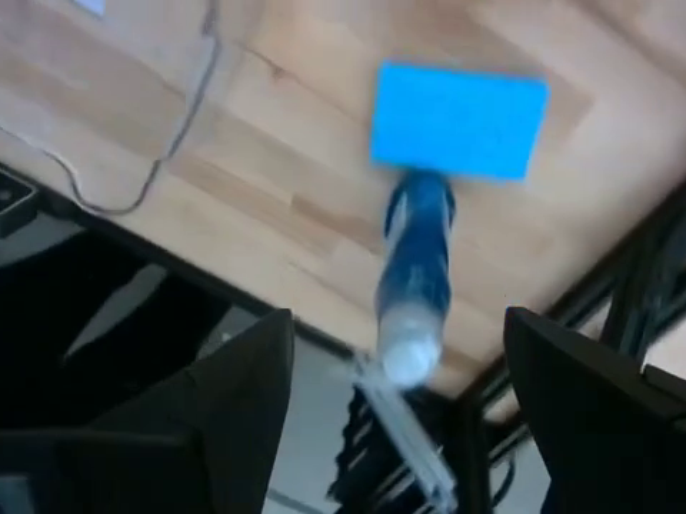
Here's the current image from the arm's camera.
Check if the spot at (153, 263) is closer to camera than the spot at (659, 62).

no

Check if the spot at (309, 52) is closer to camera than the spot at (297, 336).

yes

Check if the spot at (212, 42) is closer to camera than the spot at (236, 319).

yes

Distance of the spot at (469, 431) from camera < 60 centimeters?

yes

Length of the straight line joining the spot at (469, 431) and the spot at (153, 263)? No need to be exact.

31 centimeters

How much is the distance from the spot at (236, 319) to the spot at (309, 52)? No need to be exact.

Straight line: 24 centimeters.

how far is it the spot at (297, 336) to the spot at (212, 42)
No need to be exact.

Somewhere around 25 centimeters.

